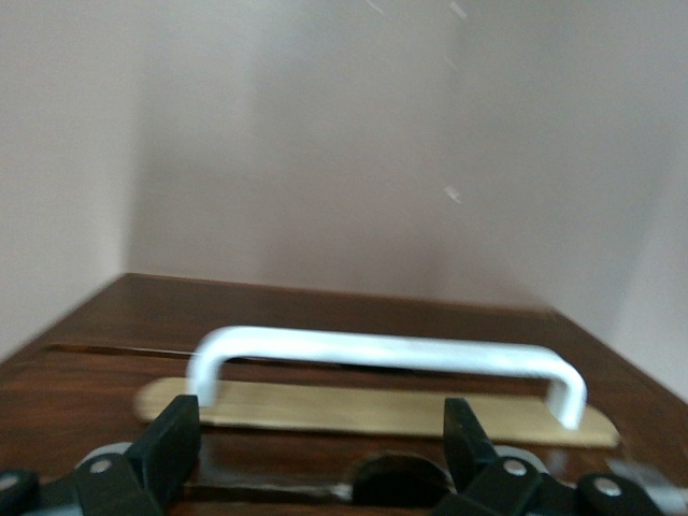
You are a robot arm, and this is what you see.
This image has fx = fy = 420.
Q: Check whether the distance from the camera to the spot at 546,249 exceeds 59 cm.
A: no
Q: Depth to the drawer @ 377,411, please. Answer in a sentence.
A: The depth is 18.2 cm.
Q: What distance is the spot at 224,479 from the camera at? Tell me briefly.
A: Estimated at 14.1 cm.
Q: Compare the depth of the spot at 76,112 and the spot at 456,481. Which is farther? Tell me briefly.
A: Probably the spot at 76,112.
